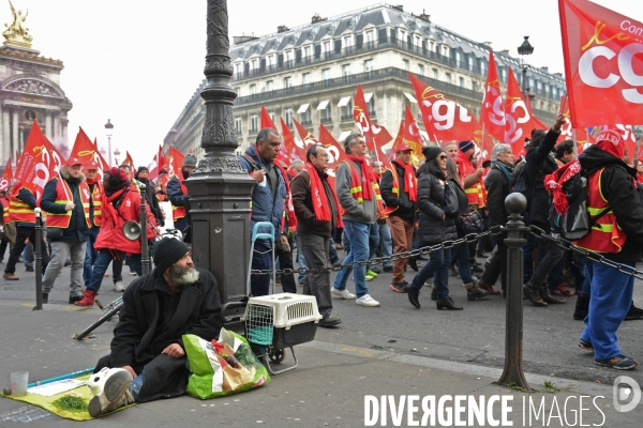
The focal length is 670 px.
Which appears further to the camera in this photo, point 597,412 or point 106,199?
point 106,199

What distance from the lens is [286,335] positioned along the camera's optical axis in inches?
190

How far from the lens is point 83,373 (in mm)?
4891

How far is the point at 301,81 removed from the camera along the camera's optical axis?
66938 mm

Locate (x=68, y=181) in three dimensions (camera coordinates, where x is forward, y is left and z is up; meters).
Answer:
(9.48, 3.60, 0.46)

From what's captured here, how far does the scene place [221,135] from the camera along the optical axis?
5.37 meters

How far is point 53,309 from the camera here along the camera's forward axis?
26.7 feet

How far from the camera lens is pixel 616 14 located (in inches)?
241

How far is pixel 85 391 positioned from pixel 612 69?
16.4 ft

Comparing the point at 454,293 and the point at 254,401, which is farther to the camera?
the point at 454,293

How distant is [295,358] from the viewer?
16.5 feet

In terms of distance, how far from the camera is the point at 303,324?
496 centimetres

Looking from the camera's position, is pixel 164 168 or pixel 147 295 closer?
pixel 147 295

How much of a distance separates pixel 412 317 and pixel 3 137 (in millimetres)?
69901

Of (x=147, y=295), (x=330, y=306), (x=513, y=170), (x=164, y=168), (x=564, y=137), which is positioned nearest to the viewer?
(x=147, y=295)

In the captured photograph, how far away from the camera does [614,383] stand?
4.59 meters

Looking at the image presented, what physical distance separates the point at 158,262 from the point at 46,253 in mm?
10880

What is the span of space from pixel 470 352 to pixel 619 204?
5.56ft

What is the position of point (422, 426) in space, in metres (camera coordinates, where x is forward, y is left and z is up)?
(3.77, -0.57, -1.20)

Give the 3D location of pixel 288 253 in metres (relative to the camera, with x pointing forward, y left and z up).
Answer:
(7.17, 0.35, -0.42)

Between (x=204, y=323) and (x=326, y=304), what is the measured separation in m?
2.26

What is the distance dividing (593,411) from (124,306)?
3099 millimetres

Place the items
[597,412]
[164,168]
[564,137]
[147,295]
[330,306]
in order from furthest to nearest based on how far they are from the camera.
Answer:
[164,168] > [564,137] > [330,306] > [147,295] > [597,412]
